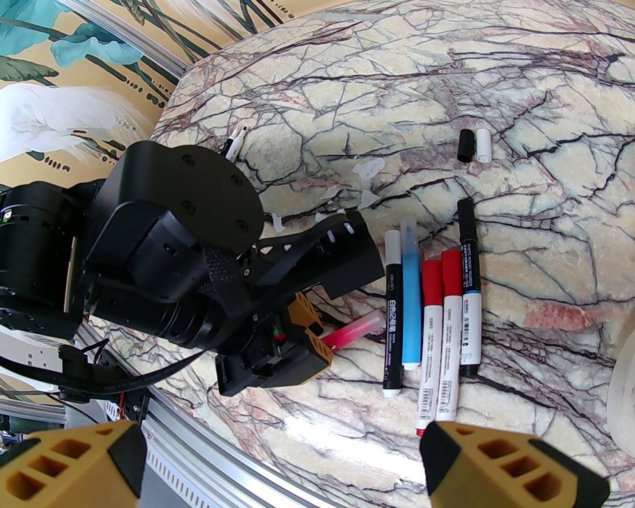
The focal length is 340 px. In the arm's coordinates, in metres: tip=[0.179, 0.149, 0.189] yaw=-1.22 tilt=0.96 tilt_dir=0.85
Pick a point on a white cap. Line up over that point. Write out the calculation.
White cap: pixel (483, 138)
Spot straight below the gripper: (421, 381)
Offset right in the image ≈ 0.090 m
Offset up in the image ≈ 0.200 m
Image right, in the arm's axes = (cos(yaw), sin(yaw)) = (cos(-1.22), sin(-1.22)) = (0.344, -0.939)
Image up, in the arm's axes = (-sin(yaw), cos(yaw)) = (0.939, 0.344)
Move = offset right × image right + offset up × image up = 0.090 × (0.344, -0.939) + 0.200 × (0.939, 0.344) = (0.219, -0.016) m
Target = tip + move = (0.179, 0.149) + (0.219, -0.016) = (0.398, 0.133) m
Length of the move = √(0.219² + (-0.016)²) = 0.220 m
Lined up already (within 0.02 m)? 0.220 ≥ 0.02, so no
